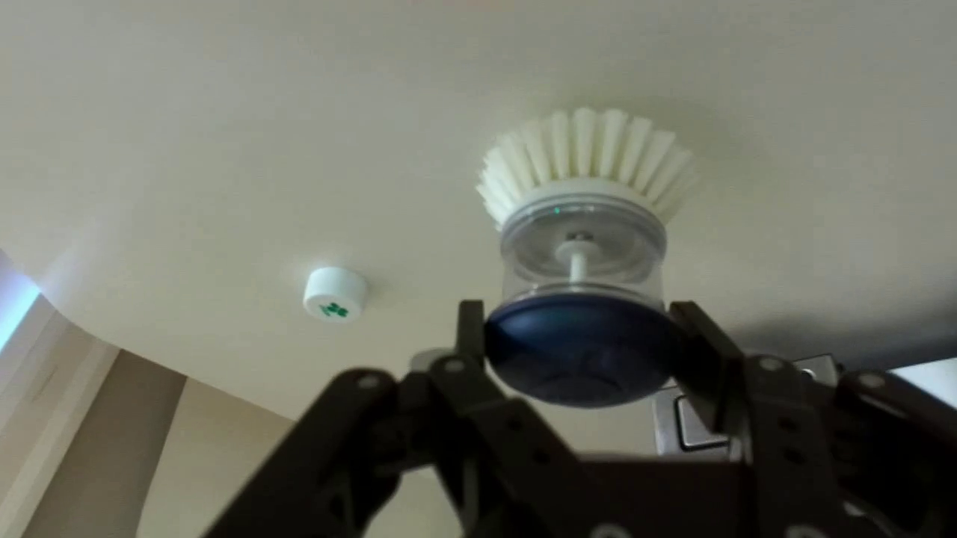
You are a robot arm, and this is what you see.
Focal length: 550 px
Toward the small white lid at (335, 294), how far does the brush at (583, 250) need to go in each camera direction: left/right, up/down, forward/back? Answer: 0.102 m to the left, 0.017 m down, 0.113 m forward
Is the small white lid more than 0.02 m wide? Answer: yep
